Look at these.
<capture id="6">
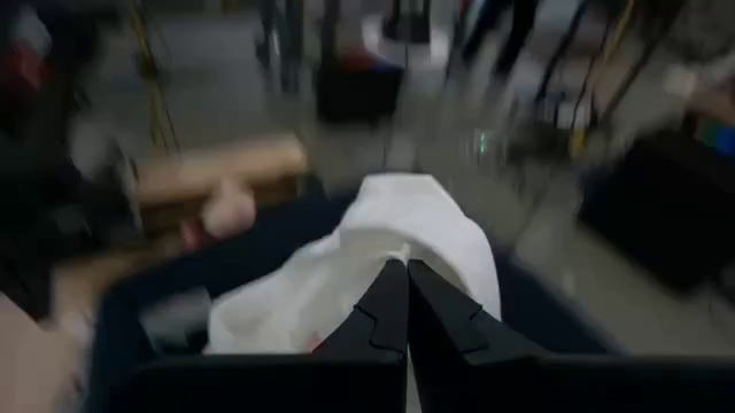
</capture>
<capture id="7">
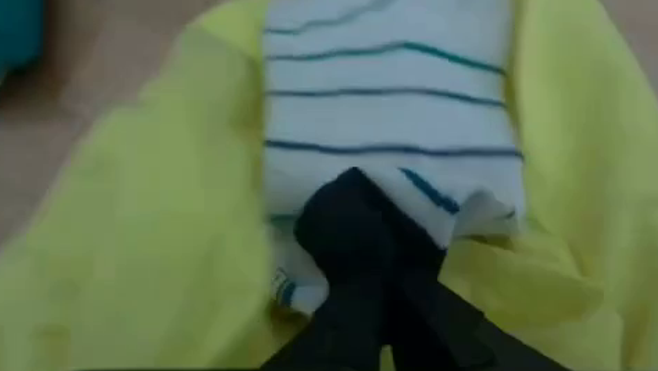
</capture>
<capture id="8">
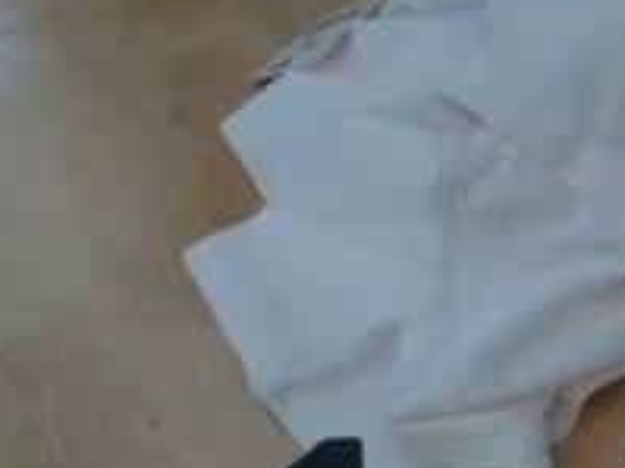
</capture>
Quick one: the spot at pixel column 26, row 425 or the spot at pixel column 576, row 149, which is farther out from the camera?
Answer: the spot at pixel column 26, row 425
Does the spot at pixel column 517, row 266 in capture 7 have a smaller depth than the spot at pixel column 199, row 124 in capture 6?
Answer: yes
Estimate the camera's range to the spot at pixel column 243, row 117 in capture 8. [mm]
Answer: around 301 mm
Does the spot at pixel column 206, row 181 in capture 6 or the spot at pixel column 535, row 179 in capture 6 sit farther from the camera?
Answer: the spot at pixel column 535, row 179 in capture 6
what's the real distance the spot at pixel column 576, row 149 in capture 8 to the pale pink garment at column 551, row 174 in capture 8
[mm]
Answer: around 7 mm
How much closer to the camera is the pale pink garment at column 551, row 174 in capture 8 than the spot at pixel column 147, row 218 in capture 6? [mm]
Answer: 376 mm
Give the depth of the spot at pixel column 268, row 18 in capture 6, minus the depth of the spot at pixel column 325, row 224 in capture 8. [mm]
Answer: 2248 mm
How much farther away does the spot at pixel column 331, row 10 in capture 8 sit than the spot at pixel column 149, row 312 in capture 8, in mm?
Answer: around 77 mm
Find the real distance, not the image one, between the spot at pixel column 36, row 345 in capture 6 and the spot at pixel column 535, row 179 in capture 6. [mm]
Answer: around 2279 mm
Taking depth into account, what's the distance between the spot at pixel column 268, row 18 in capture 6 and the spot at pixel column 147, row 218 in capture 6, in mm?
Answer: around 2328 mm
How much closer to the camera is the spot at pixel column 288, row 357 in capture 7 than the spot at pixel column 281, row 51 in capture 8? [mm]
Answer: 298 mm
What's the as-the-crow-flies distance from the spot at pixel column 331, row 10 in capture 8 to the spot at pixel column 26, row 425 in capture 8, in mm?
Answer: around 178 mm
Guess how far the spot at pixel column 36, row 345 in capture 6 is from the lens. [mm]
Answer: around 441 mm
